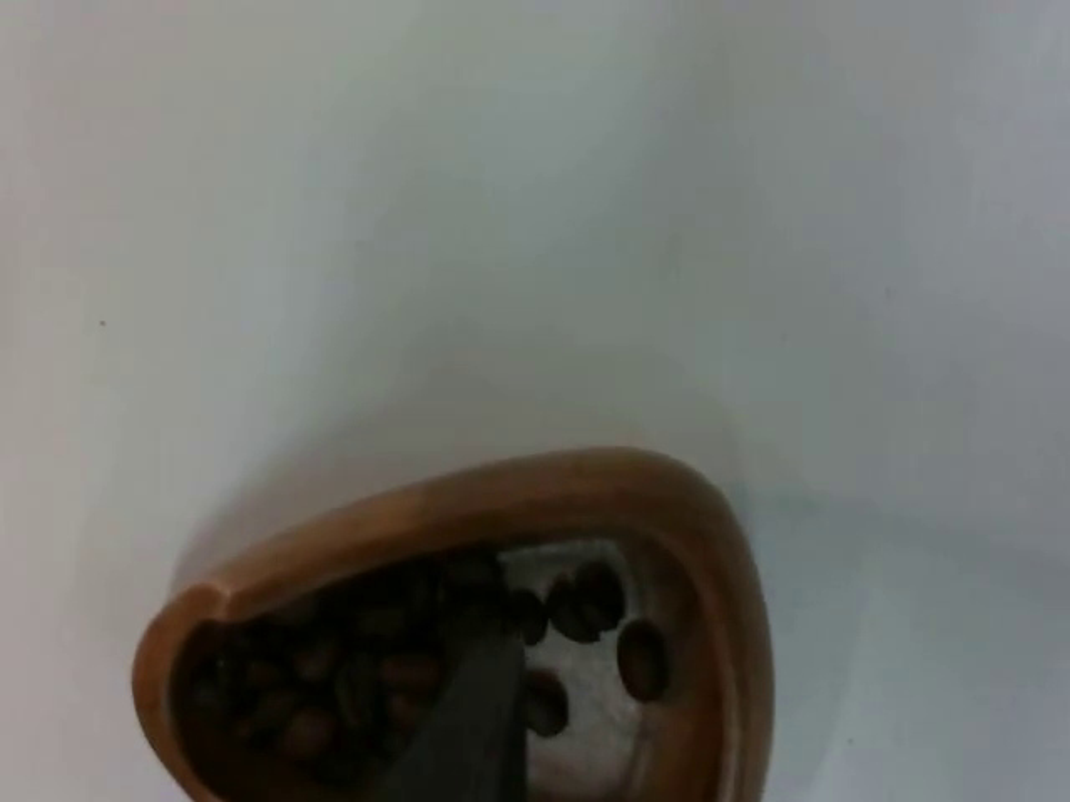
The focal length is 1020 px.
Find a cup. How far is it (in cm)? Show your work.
Position in the image: (669, 503)
Opposite edges: (149, 625), (768, 625)
Size in pixels = 768 - 149 = 619 px
Real size ≈ 9.5 cm
Distance = focal length × real size / size in pixels = 1020 × 9.5 / 619 = 15.7 cm
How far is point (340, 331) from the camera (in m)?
0.168
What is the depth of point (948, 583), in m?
0.169
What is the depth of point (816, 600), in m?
0.170
